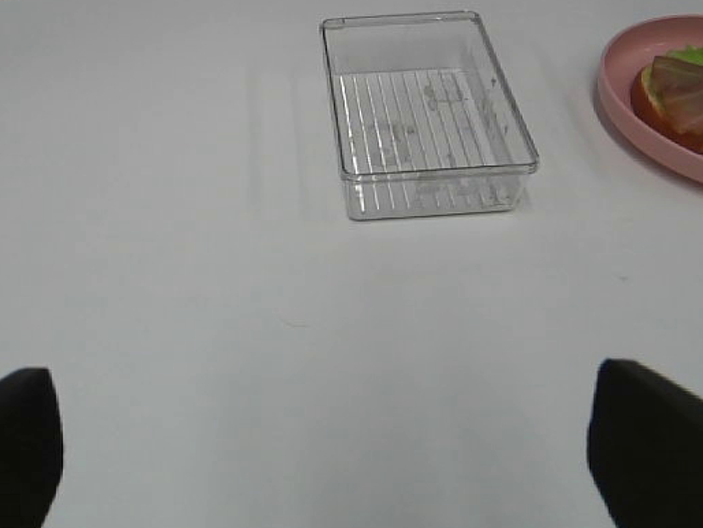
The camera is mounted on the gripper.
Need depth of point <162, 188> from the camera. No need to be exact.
I'd say 49 cm.
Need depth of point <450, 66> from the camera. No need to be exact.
I'd say 59 cm.
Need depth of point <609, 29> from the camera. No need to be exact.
I'd say 64 cm.
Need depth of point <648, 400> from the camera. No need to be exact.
I'd say 11 cm.
